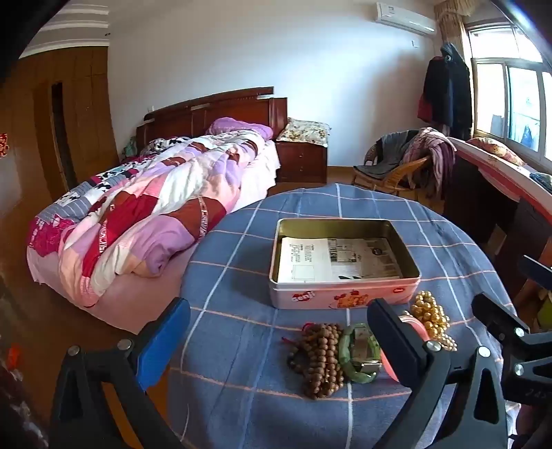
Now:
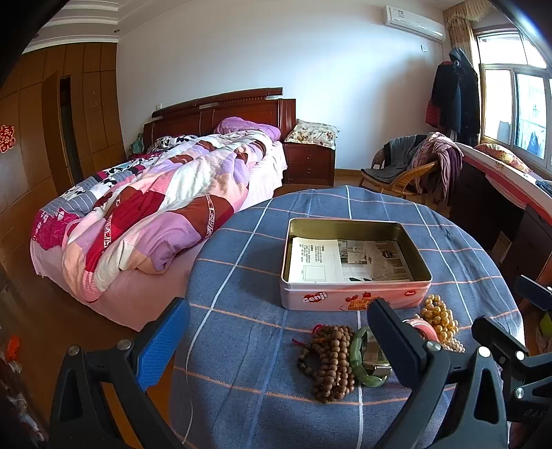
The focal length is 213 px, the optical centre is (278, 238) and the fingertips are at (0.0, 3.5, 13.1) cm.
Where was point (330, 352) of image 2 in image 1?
[318, 350]
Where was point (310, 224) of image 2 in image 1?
[299, 224]
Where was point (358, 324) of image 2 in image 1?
[347, 322]
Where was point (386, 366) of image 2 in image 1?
[374, 363]
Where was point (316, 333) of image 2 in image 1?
[305, 331]
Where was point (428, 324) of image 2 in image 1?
[417, 321]
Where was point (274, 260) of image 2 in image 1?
[264, 261]
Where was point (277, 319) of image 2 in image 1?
[268, 319]
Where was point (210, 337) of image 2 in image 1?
[203, 337]
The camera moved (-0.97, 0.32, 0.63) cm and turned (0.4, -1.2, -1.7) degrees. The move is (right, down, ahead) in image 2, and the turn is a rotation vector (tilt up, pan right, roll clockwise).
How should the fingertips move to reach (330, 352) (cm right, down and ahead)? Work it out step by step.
In image 1: (318, 350)
Lens distortion: too large to triangulate
Depth by eye ≈ 17.3 cm
Right of the camera ≈ 4.9 cm
Down from the camera ≈ 10.7 cm
Offset = (right, down, depth) - fingertips = (4.9, 10.7, 17.3) - (0.0, 3.5, 13.1) = (4.9, 7.2, 4.2) cm
Would closing now pinch that exact spot? no
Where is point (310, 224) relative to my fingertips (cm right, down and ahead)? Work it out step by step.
In image 1: (299, 224)
Lens distortion: small
With the camera's turn undone = (299, 224) rotated by (-0.4, 1.2, 1.7) degrees = (304, 226)
Disparity in x = 304 - 310 = -6 px, too small to triangulate
Depth by eye ≈ 35.1 cm
Right of the camera = (x - centre x) · depth / focal length = (310 - 278) · 35.1 / 213 = 5.3 cm
Down from the camera = (y - centre y) · depth / focal length = (224 - 238) · 35.1 / 213 = -2.3 cm
Offset = (right, down, depth) - fingertips = (5.3, -2.3, 35.1) - (0.0, 3.5, 13.1) = (5.3, -5.8, 22.0) cm
Would closing now pinch that exact spot? no
